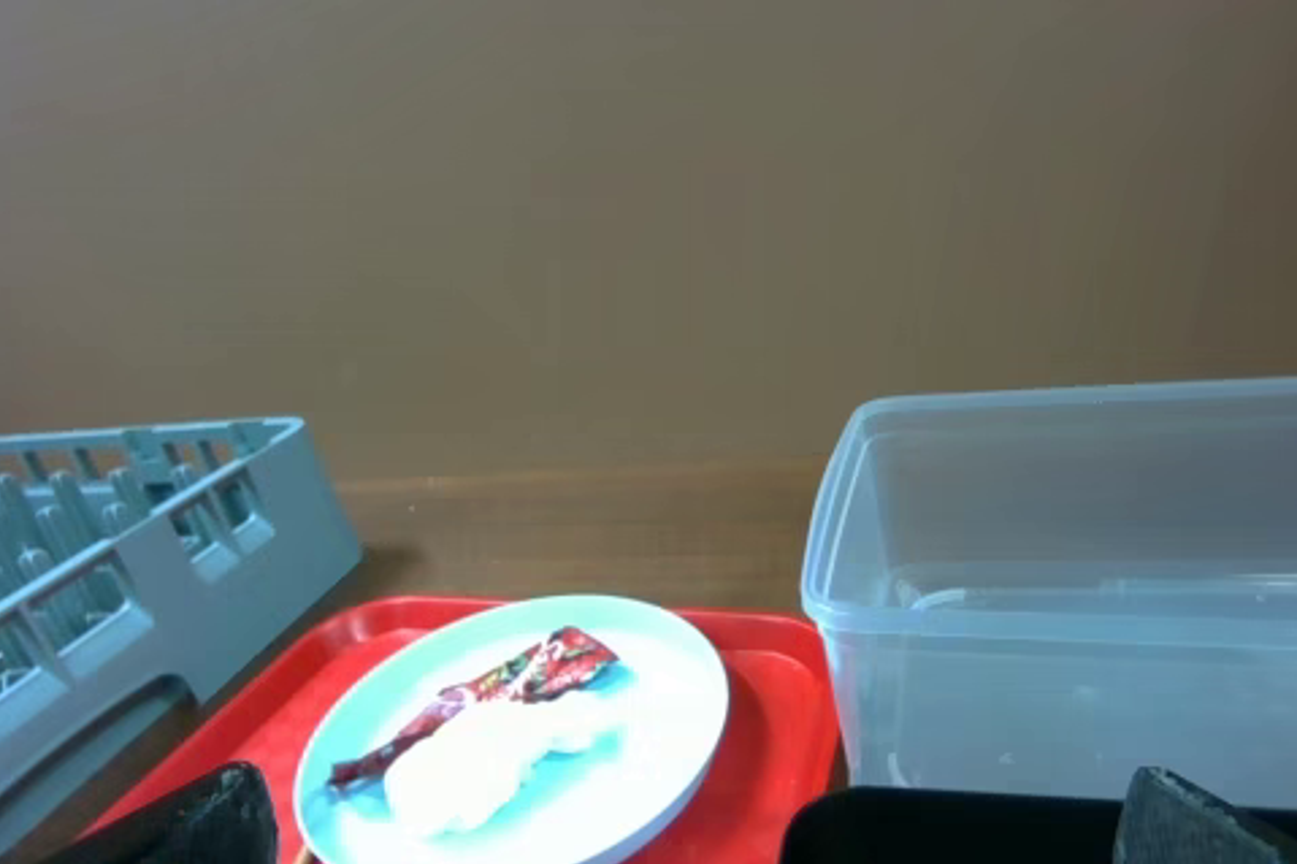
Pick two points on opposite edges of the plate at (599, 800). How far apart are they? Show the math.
True span ≈ 17.8 cm
Edge pixels: (303, 839), (723, 671)
Span in pixels = √((723 - 303)² + (839 - 671)²) = 452 px
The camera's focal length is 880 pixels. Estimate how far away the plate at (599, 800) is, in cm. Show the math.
Distance from the camera = focal length × true span / span in pixels = 880 × 17.8 / 452 = 34.7 cm
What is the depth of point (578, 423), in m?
0.669
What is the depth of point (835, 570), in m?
0.309
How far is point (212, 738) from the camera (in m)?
0.417
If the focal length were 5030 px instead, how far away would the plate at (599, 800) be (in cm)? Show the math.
Distance from the camera = focal length × true span / span in pixels = 5030 × 17.8 / 452 = 198.1 cm
